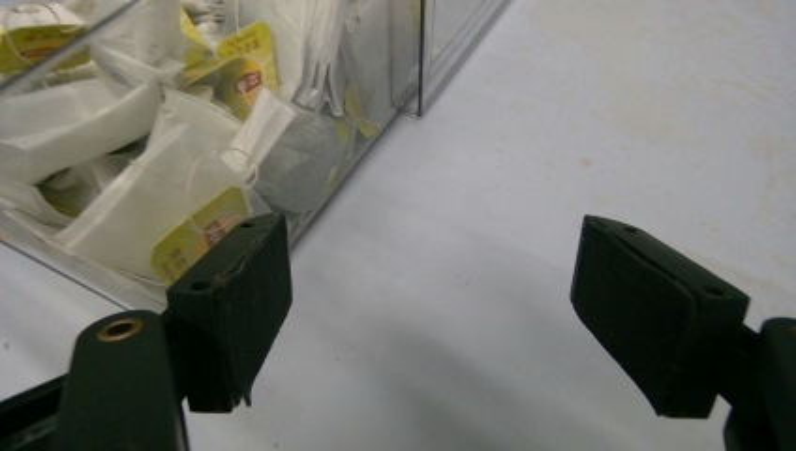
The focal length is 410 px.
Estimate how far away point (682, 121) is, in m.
0.19
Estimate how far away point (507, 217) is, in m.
0.17
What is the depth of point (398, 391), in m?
0.13
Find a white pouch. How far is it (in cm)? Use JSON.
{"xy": [68, 123], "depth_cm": 9.9}
